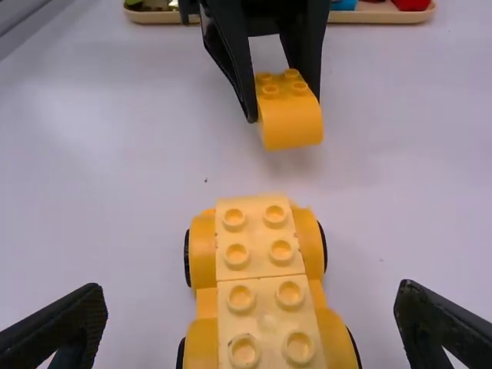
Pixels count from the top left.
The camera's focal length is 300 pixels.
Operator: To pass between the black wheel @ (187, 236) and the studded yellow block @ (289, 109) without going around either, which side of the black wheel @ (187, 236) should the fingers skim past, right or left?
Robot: right
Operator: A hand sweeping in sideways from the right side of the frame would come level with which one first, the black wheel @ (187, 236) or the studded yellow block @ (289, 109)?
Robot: the studded yellow block
